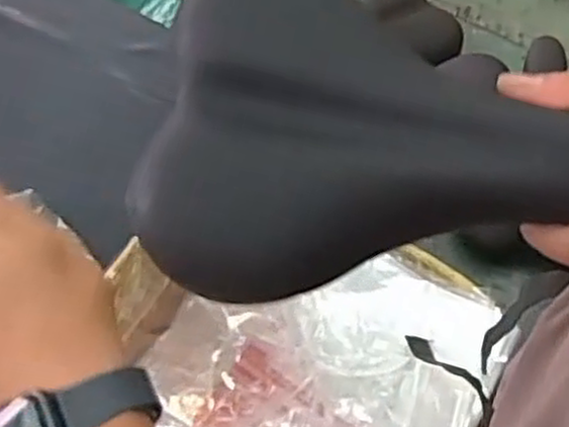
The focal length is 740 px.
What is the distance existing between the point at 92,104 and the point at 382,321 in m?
0.500

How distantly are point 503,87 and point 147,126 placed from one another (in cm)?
67.9

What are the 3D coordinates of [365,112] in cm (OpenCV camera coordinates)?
(3.7, -4.6, 33.0)

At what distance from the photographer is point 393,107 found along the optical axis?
1.083 ft

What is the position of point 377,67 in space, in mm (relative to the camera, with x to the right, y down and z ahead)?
(43, -68, 336)

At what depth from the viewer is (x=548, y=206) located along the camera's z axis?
1.094 ft

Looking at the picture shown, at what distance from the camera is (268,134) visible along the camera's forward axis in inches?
12.83

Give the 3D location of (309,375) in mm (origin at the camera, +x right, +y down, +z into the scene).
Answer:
(27, 147, 720)

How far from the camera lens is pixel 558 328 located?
423 mm

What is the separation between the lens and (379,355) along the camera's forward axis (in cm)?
72.2

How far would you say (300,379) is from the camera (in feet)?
2.389

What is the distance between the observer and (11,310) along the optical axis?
1.264 feet

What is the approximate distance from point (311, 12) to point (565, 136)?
132 mm

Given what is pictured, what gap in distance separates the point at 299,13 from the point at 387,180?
3.51 inches

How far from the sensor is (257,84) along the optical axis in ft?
1.087

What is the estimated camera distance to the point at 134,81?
38.53 inches
